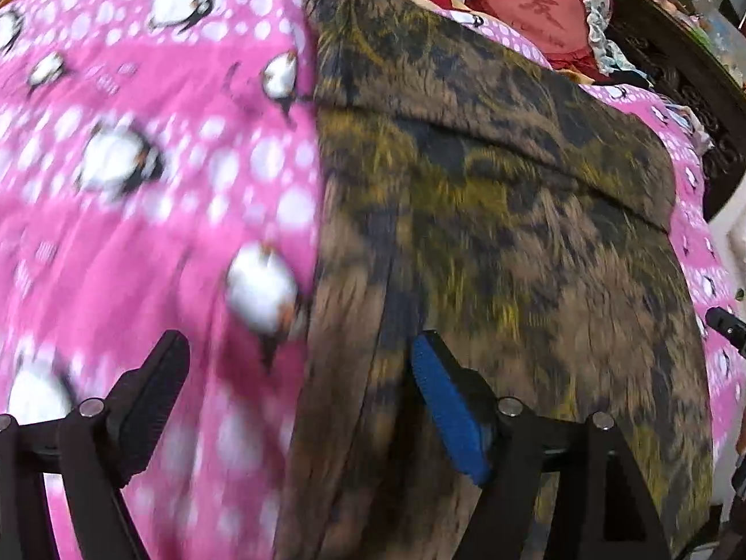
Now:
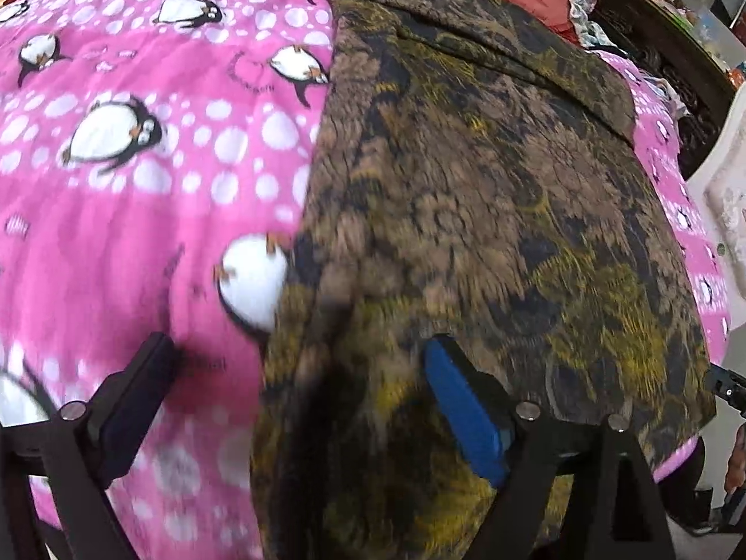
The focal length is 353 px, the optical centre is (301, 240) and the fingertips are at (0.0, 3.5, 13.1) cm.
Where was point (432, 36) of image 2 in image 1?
[458, 161]
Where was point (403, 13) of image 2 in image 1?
[419, 128]
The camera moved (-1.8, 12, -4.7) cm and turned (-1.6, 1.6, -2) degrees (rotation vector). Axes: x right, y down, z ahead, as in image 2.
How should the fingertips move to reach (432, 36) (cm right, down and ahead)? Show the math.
Match in image 1: (458, 161)
Lens distortion: too large to triangulate
Estimated depth ≈ 24.4 cm
Right of the camera ≈ 10.9 cm
Down from the camera ≈ -17.0 cm
Offset = (right, down, depth) - fingertips = (10.9, -17.0, 24.4) - (0.0, 3.5, 13.1) = (10.9, -20.5, 11.3) cm
Between the fingers? no
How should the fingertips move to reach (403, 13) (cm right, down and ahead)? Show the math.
Match in image 1: (419, 128)
Lens distortion: too large to triangulate
Estimated depth ≈ 24.2 cm
Right of the camera ≈ 8.5 cm
Down from the camera ≈ -19.0 cm
Offset = (right, down, depth) - fingertips = (8.5, -19.0, 24.2) - (0.0, 3.5, 13.1) = (8.5, -22.5, 11.1) cm
Between the fingers? no
